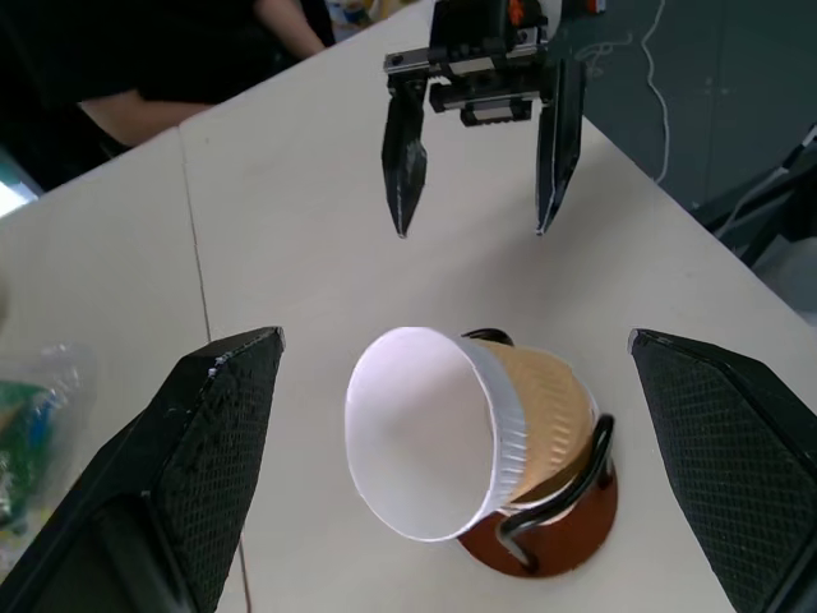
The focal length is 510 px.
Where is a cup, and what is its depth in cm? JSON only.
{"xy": [498, 399], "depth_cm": 16.5}
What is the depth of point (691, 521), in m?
0.081
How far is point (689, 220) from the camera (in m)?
0.363
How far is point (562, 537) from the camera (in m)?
0.274
